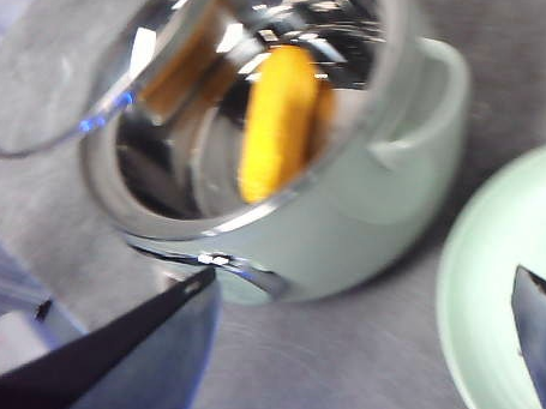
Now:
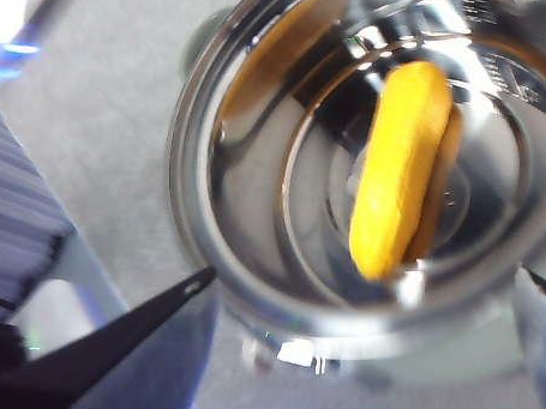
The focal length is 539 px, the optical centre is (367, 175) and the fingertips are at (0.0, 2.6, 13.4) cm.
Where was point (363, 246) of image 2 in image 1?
[252, 187]
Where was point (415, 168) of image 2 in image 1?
[290, 123]
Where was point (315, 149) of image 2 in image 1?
[218, 136]
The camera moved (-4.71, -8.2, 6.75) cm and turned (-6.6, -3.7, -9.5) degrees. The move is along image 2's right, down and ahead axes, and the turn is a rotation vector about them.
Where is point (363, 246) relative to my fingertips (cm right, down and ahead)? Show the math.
Same point in image 1: (252, 187)
Lens distortion: small
Corrected for the turn = (252, 187) rotated by (6.6, 3.7, 9.5) degrees = (292, 109)
Parallax in y = 109 - 246 = -137 px
Pixels from centre = 109 - 175 = -66 px
Depth = (focal length · move down - pixels from centre · move ahead) / parallax = (539 · (-8.2) - (-66) · 6.75) / (-137) = (-4419.8 - (-445.5)) / (-137) = -3974.3 / (-137) = 29.0 cm
Right of the camera = (x - centre x) · depth / focal length = (363 - 367) · 29.0 / 539 = -0.2 cm
Down from the camera = (y - centre y) · depth / focal length = (246 - 175) · 29.0 / 539 = 3.8 cm
Offset = (right, down, depth) - fingertips = (-0.2, 3.8, 29.0) - (0.0, 2.6, 13.4) = (-0.2, 1.2, 15.6) cm
Between the fingers? no
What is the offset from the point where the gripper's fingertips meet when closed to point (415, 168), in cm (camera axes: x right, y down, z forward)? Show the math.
Same point in image 1: (290, 123)
Lens distortion: small
Corrected for the turn = (290, 123) rotated by (6.6, 3.7, 9.5) degrees = (339, 51)
Parallax in y = 51 - 168 = -117 px
Pixels from centre = 51 - 175 = -124 px
Depth = (focal length · move down - pixels from centre · move ahead) / parallax = (539 · (-8.2) - (-124) · 6.75) / (-117) = (-4419.8 - (-837)) / (-117) = -3582.8 / (-117) = 30.6 cm
Right of the camera = (x - centre x) · depth / focal length = (415 - 367) · 30.6 / 539 = 2.7 cm
Down from the camera = (y - centre y) · depth / focal length = (168 - 175) · 30.6 / 539 = -0.4 cm
Offset = (right, down, depth) - fingertips = (2.7, -0.4, 30.6) - (0.0, 2.6, 13.4) = (2.7, -3.0, 17.2) cm
Between the fingers? no
